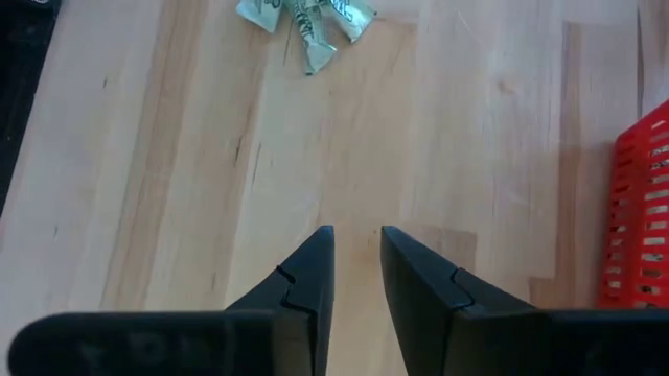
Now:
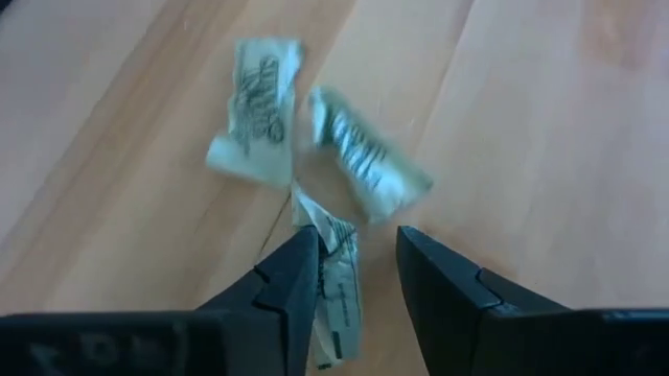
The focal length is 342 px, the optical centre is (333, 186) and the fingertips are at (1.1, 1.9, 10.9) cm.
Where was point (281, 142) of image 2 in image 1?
[277, 7]
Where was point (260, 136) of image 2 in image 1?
[268, 3]
